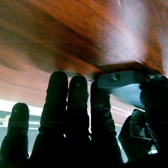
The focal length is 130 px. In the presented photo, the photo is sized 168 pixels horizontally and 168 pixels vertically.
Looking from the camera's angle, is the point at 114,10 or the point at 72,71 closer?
the point at 114,10

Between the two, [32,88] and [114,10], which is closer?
[114,10]

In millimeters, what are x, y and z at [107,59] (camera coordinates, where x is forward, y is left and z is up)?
(89, -16, 17)

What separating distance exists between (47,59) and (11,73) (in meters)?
0.067

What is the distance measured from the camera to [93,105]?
0.109 m

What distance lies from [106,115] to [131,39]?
6.2cm

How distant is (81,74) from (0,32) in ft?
0.214

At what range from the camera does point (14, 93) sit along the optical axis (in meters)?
0.259

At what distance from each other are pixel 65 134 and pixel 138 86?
0.197 ft

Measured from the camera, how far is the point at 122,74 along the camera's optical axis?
9.1 cm

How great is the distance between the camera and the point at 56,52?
87 mm

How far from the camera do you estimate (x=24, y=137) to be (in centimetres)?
11.0

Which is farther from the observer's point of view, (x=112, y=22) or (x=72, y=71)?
(x=72, y=71)

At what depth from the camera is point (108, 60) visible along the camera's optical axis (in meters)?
0.091

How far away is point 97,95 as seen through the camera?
0.108 metres

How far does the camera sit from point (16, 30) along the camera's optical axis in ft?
0.227

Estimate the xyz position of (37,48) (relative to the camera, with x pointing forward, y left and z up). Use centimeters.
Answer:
(8.5, 3.2, 2.4)
